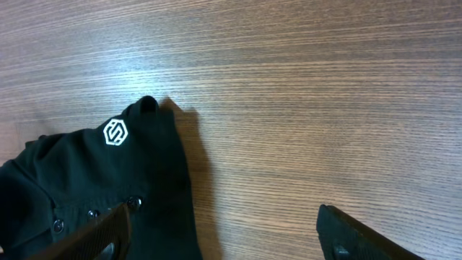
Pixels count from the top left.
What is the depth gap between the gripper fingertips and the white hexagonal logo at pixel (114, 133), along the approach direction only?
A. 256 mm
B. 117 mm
B
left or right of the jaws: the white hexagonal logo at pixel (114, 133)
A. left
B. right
A
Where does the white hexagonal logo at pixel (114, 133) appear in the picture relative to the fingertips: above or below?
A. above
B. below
A
